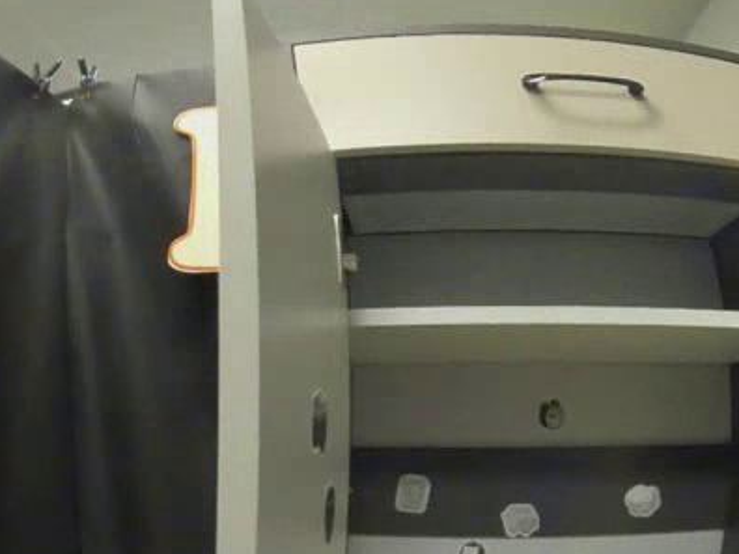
- Report the depth value at the spot at pixel [637, 176]. Use mm. Answer in a sentence.
- The distance between the lens and the spot at pixel [637, 176] is 498 millimeters.
- Estimate how far from the lens the spot at pixel [157, 207] is. Use mm. Answer in a sentence.
- From the viewpoint of this photo, the spot at pixel [157, 207] is 837 millimeters away.
- Give me the depth of the spot at pixel [114, 277]. Use mm. Answer in a sentence.
- The image puts the spot at pixel [114, 277] at a depth of 808 millimeters.
- Would you say the spot at pixel [178, 269] or the spot at pixel [381, 241] is farther from the camera? Answer in a sentence.
- Between the spot at pixel [178, 269] and the spot at pixel [381, 241], the one lying at greater depth is the spot at pixel [178, 269].
